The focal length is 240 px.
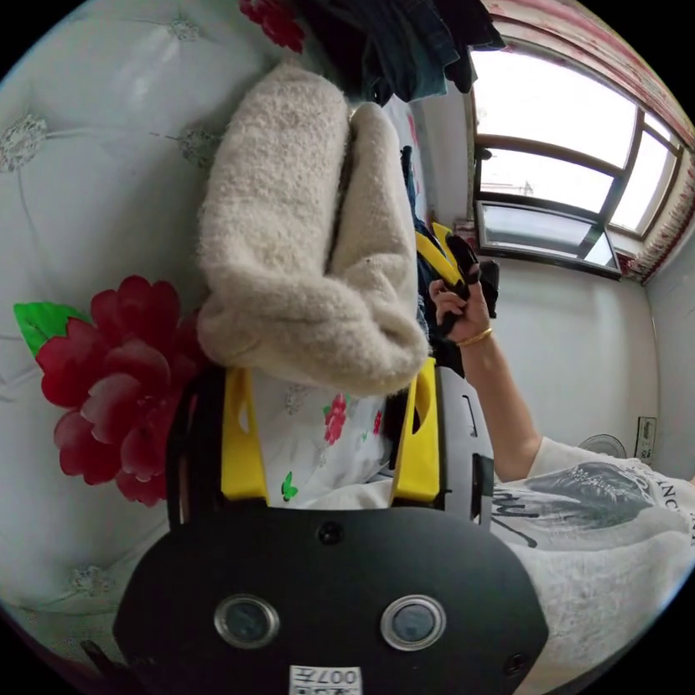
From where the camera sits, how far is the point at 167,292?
0.109 metres

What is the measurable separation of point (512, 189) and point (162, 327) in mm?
2739

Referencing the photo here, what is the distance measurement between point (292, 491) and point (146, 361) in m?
0.222

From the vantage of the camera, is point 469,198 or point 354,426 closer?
point 354,426

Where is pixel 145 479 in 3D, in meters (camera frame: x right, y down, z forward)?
(-0.120, 0.079, 0.094)

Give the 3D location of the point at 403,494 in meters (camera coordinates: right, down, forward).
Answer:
(0.017, 0.044, 0.062)

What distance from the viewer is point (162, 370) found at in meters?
0.110

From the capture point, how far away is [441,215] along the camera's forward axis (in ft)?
6.129

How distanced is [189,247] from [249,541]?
15.0 cm

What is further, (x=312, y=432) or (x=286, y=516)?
(x=312, y=432)

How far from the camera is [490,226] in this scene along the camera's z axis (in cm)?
189.0

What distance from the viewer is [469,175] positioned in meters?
1.426

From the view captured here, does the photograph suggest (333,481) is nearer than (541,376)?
Yes

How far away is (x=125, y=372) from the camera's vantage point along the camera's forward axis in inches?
3.49

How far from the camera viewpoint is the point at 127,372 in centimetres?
9.0

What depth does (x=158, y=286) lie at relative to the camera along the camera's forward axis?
10.3cm

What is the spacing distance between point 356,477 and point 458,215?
7.321 feet

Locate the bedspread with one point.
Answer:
[72,219]
